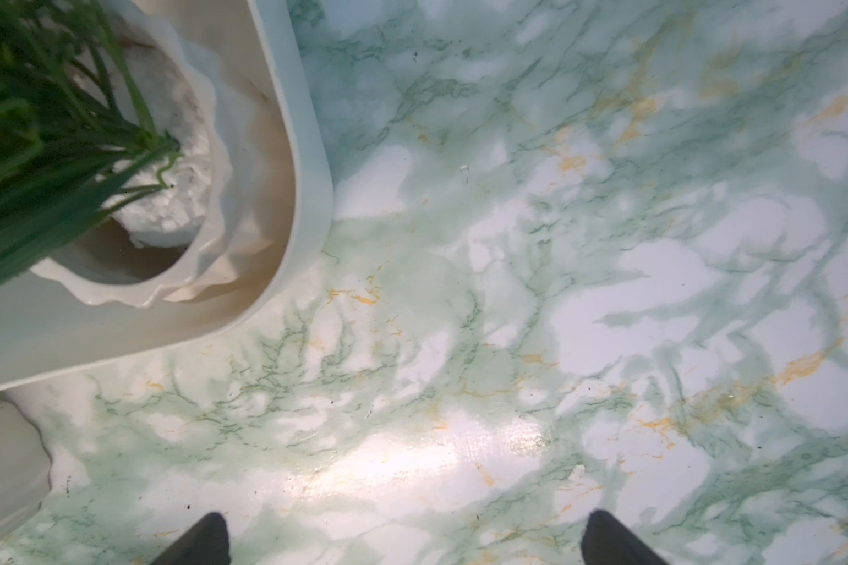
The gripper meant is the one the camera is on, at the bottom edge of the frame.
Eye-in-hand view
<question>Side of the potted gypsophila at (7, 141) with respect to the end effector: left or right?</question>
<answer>That's left.</answer>
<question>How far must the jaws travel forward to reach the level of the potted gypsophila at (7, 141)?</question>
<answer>Close to 1.8 cm.</answer>
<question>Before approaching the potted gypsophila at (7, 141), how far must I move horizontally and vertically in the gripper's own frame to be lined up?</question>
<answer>The gripper should go 7.9 cm to the left and 8.5 cm up.</answer>
